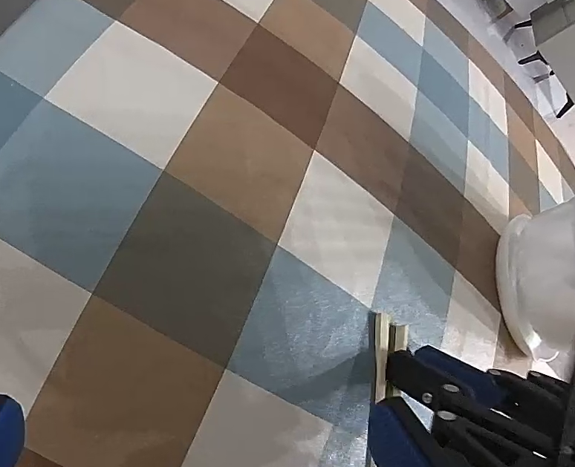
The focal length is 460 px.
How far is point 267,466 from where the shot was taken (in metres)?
0.179

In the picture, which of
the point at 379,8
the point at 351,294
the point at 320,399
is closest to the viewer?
the point at 320,399

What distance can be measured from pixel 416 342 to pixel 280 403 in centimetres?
9.8

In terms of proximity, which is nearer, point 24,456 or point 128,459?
point 24,456

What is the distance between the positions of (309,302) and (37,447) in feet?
0.443

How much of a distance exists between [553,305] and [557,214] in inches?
2.49

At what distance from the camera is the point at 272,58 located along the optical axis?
25.4 cm

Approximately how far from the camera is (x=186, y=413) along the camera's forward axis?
166 millimetres

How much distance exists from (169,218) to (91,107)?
61 mm

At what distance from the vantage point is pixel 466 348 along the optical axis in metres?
0.277

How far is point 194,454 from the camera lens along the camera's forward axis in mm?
163

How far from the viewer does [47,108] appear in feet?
0.562

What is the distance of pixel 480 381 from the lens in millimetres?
201

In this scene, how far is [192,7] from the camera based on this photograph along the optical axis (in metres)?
0.235

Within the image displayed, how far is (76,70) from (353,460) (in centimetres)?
22.7

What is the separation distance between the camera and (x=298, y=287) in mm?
214

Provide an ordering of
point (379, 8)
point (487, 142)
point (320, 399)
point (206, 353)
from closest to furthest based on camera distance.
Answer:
point (206, 353)
point (320, 399)
point (379, 8)
point (487, 142)

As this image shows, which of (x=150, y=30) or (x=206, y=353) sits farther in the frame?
(x=150, y=30)

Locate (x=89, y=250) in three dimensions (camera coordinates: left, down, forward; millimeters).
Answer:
(76, 6, 165)

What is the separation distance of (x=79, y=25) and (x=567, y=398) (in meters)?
0.298

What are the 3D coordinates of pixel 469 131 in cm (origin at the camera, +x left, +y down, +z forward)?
(-15.6, -8.8, 36.2)

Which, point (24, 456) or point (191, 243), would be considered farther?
point (191, 243)

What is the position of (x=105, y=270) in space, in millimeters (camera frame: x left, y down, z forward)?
(69, 14, 166)
